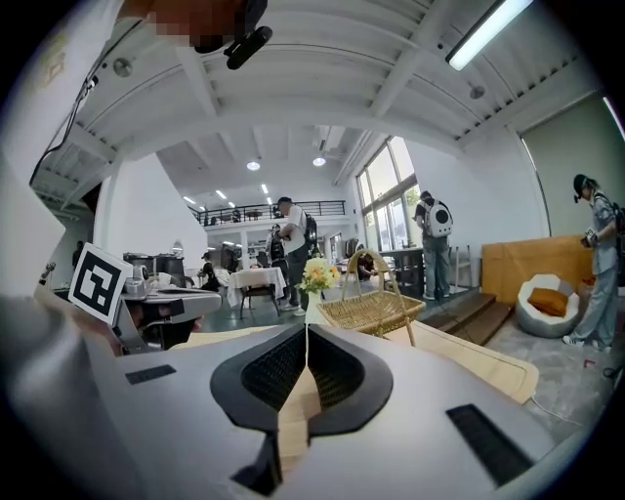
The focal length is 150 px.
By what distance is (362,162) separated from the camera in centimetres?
502.8

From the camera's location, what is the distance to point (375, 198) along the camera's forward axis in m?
5.040

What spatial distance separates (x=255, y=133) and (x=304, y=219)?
16.007 feet

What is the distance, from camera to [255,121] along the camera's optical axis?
1.254m

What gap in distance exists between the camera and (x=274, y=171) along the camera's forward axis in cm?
607.9

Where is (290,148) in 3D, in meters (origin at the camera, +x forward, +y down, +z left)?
(5.272, -4.147, 0.795)

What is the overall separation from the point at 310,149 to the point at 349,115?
4880mm

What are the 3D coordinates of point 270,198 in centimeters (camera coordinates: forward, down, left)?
(648.5, -241.7, 180.6)

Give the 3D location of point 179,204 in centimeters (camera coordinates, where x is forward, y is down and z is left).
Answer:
(308.0, -124.1, 348.9)

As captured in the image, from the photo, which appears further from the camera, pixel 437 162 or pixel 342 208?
pixel 342 208

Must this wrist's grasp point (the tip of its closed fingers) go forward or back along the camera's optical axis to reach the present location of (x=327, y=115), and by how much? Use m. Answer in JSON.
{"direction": "forward", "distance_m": 1.200}

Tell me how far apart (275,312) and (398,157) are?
197.41 inches

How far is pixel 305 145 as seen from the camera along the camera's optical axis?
5.115 m

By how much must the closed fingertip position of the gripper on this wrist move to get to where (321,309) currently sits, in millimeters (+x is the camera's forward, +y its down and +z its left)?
(223, 82, -34)

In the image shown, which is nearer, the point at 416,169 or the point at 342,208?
the point at 416,169

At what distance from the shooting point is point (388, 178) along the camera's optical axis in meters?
4.210

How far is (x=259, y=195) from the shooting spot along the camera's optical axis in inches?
250.63

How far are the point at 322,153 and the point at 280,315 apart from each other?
5.971 meters

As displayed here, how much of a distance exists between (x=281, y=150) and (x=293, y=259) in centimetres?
570.6

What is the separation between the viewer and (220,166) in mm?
5403

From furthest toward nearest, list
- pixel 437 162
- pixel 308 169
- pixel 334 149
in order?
pixel 308 169 > pixel 334 149 > pixel 437 162

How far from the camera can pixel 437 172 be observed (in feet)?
7.435

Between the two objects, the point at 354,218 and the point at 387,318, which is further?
the point at 354,218

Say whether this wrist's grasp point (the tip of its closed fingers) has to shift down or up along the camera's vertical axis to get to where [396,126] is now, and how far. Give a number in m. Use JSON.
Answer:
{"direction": "up", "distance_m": 1.662}

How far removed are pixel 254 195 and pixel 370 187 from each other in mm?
5008

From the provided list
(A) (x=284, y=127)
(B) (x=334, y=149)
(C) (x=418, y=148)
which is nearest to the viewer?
(C) (x=418, y=148)

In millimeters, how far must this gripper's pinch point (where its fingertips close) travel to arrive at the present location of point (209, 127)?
2078
